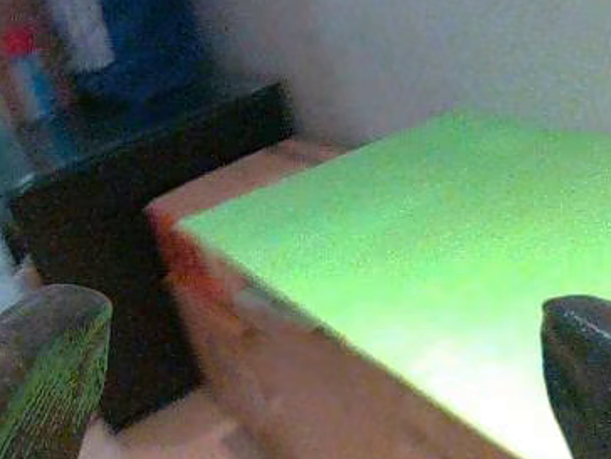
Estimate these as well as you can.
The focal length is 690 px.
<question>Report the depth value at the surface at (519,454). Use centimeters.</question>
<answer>39.4 cm.</answer>
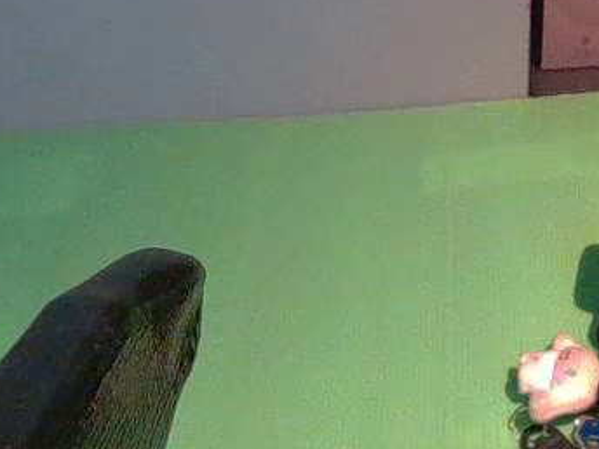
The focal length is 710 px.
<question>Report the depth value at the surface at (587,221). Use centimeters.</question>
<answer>38.8 cm.</answer>
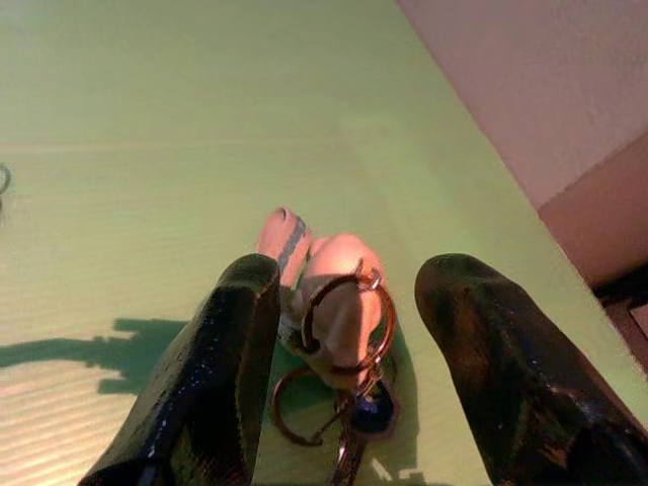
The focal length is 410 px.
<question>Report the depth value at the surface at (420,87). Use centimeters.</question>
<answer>23.6 cm.</answer>
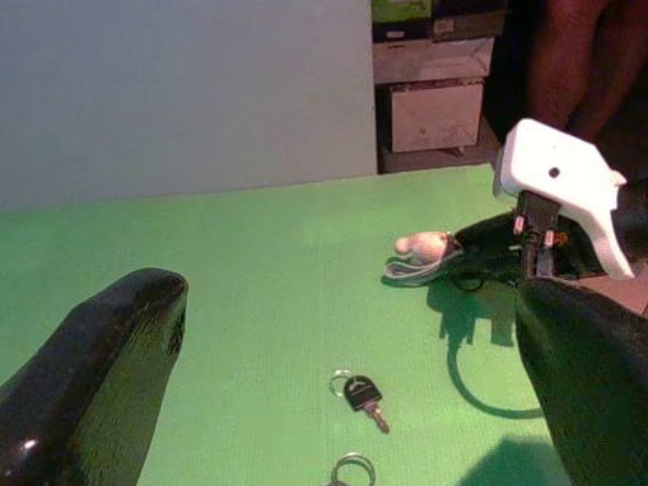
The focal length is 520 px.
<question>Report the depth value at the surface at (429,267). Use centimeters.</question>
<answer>38.3 cm.</answer>
